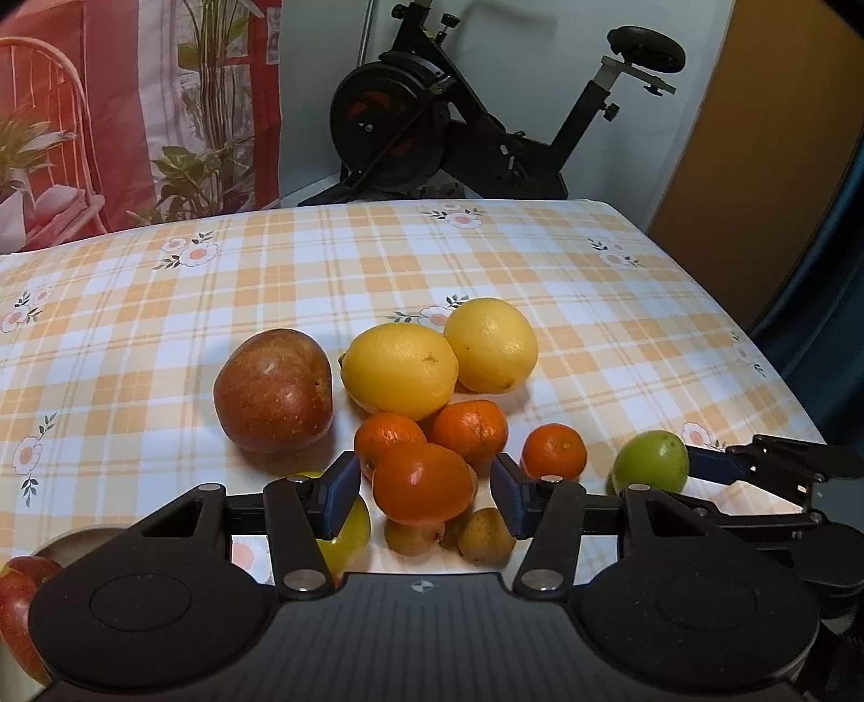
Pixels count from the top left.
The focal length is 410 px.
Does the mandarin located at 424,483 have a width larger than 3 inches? nope
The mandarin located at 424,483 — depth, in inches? 6.1 inches
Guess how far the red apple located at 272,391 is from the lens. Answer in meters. 0.177 meters
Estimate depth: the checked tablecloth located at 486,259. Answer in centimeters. 36.1 centimeters
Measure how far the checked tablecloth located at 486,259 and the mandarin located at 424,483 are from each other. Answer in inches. 10.2 inches
